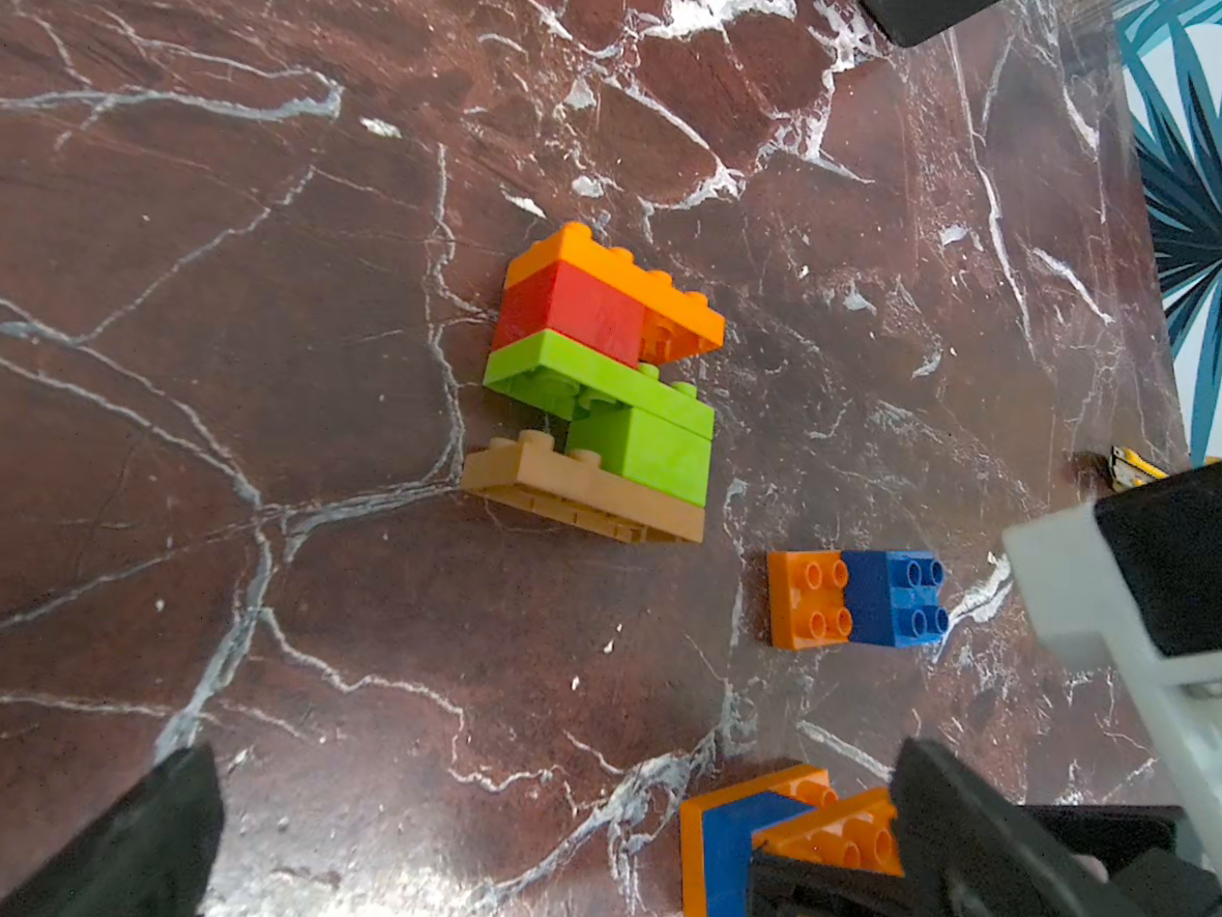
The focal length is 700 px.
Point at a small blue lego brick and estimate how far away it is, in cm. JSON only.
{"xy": [891, 581], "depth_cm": 25.4}
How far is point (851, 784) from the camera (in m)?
0.267
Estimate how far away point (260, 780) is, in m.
0.155
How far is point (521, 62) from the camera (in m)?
0.231
